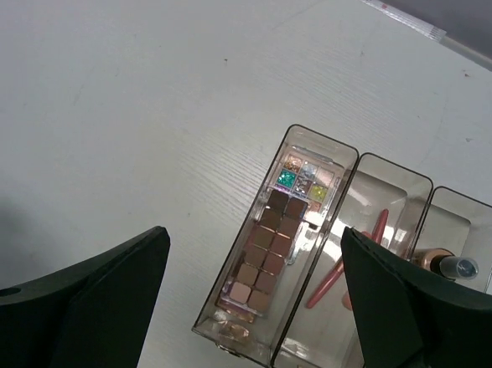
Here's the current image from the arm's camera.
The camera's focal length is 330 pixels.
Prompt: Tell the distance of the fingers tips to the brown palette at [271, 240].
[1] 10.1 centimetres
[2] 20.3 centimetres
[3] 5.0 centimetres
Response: 2

